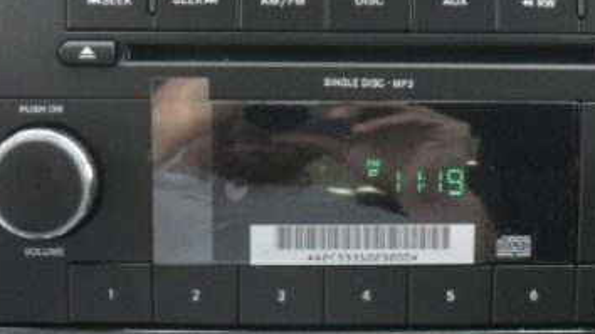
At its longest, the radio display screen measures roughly eleven centimetres.
